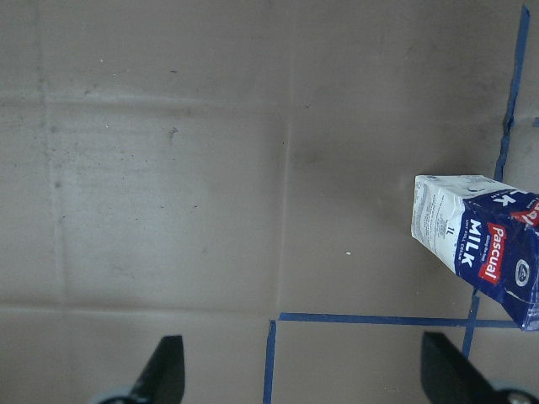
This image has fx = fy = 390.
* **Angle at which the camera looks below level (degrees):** 77°
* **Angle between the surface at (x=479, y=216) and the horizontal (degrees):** 83°
